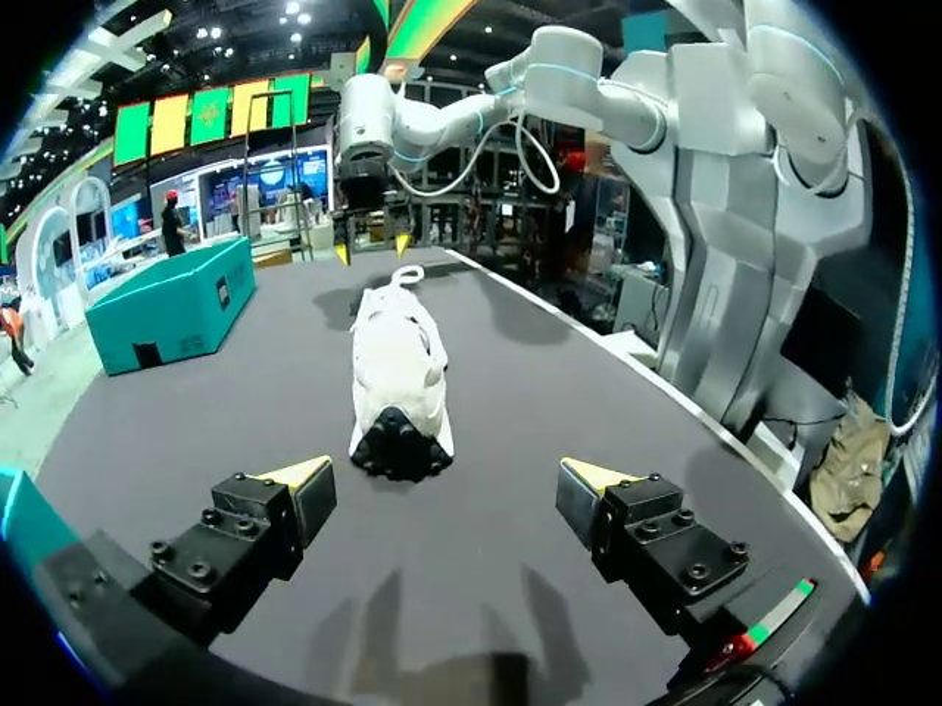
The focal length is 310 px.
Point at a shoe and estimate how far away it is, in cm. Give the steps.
Position in the image: (401, 441)
Opposite edges: (353, 373), (443, 373)
Size in pixels = 443 - 353 = 90 px
Real size ≈ 6.8 cm
Depth = focal length × real size / size in pixels = 310 × 6.8 / 90 = 23.4 cm
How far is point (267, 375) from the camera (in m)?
0.360
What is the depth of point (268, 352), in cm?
41.3
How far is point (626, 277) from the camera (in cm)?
115.9
